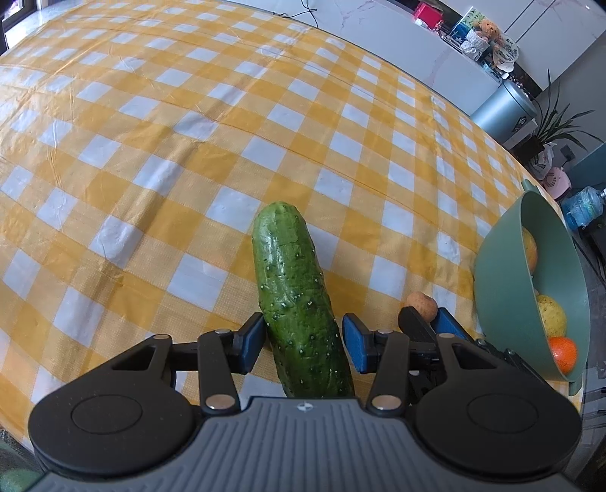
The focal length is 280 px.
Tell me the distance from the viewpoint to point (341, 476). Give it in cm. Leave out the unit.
3.9
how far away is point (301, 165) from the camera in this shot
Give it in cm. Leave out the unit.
22.3
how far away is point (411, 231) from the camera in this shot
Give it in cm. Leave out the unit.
23.7
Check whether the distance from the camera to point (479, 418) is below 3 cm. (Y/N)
N
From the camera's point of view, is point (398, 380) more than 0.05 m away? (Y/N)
Y
